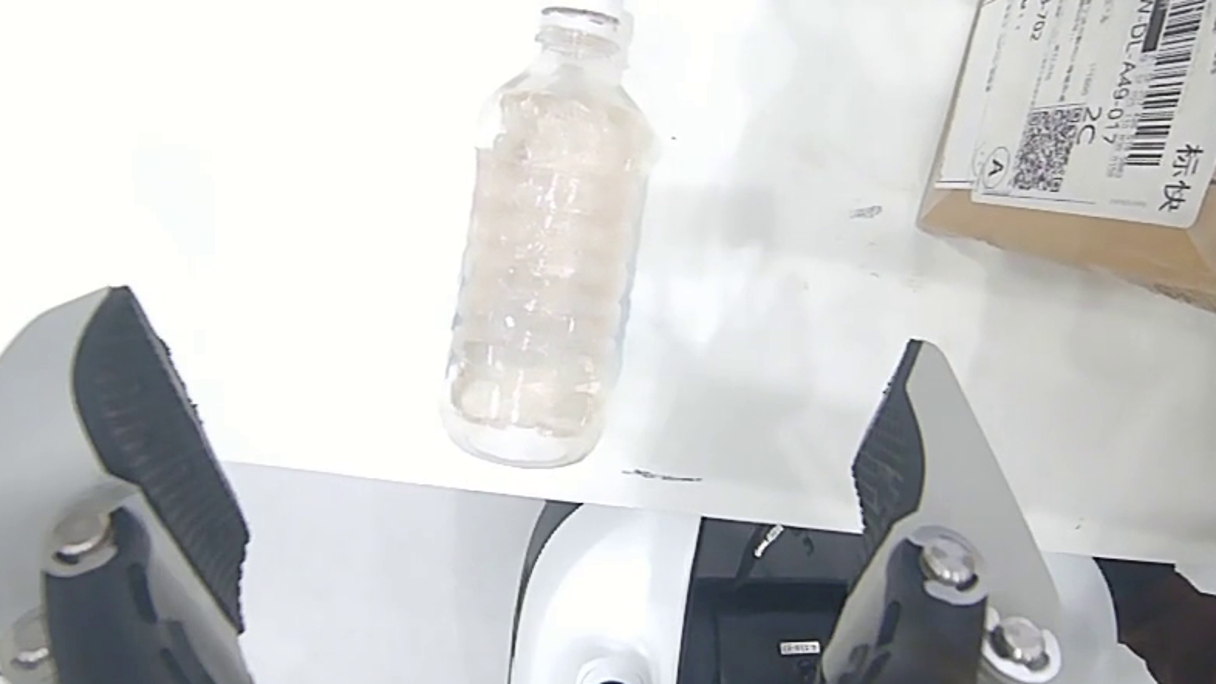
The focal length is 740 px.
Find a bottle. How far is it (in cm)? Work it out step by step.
Pixel: (562, 143)
Opposite edges: (472, 212), (638, 234)
Apparent span = sqrt((638 - 472)^2 + (234 - 212)^2) = 167 px
Real span ≈ 6.4 cm
Depth = focal length * real span / apparent span = 740 * 6.4 / 167 = 28.4 cm
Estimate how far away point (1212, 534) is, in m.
0.333
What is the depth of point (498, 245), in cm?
27.4
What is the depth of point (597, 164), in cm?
26.5
